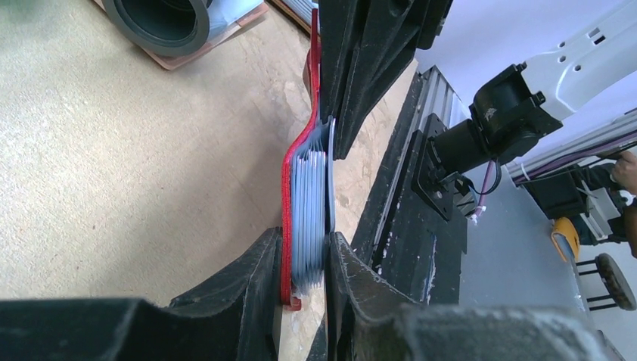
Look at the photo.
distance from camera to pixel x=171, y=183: 193 mm
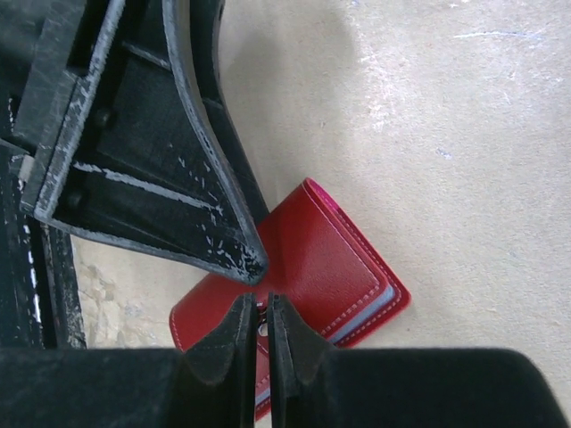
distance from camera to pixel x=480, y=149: 183 mm
